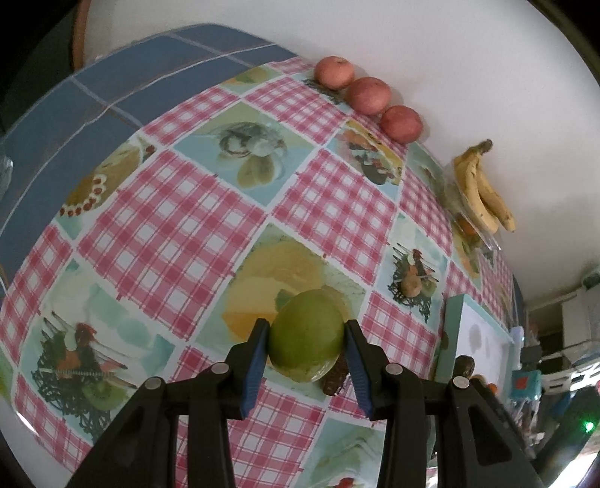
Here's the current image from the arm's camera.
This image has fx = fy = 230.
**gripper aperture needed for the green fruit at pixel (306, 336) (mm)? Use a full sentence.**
The green fruit at pixel (306, 336) has a width of 38 mm.

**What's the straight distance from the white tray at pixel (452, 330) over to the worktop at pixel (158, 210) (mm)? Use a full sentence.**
Taking depth into account, the white tray at pixel (452, 330) and the worktop at pixel (158, 210) are 341 mm apart.

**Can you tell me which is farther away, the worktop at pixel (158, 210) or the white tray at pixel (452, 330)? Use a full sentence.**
Of the worktop at pixel (158, 210) and the white tray at pixel (452, 330), the camera is farther from the white tray.

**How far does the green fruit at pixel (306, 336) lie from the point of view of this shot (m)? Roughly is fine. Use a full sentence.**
The green fruit at pixel (306, 336) appears at a camera distance of 0.11 m.

